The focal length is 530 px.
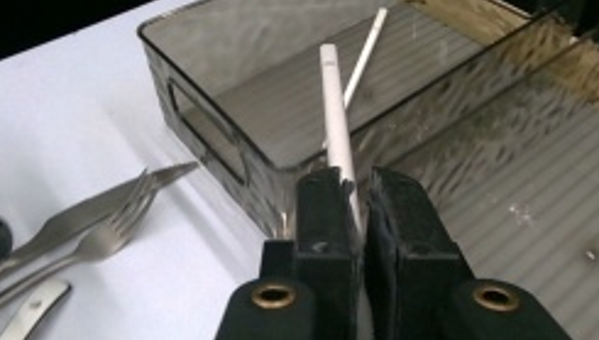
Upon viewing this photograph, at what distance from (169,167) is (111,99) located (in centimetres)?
9.3

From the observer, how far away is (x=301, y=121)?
37.4 cm

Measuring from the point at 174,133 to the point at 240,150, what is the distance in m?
0.12

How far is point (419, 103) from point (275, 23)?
0.16 metres

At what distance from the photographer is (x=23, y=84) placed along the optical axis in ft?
1.37

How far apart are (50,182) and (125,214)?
6.7cm

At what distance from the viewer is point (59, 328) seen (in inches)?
11.00

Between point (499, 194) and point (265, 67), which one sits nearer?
point (499, 194)

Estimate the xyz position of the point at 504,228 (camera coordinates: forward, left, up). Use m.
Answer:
(0.307, -0.119, -0.034)

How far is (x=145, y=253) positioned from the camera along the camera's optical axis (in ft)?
1.01

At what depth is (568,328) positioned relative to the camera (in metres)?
0.27

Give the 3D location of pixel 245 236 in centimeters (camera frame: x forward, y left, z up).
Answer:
(31.4, 3.2, -3.9)

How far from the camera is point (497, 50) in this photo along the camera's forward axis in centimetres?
30.5

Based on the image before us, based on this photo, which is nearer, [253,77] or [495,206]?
[495,206]

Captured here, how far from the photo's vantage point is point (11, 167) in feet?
1.18

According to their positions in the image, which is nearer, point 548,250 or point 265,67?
point 548,250

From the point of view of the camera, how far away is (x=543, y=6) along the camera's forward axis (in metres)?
0.38
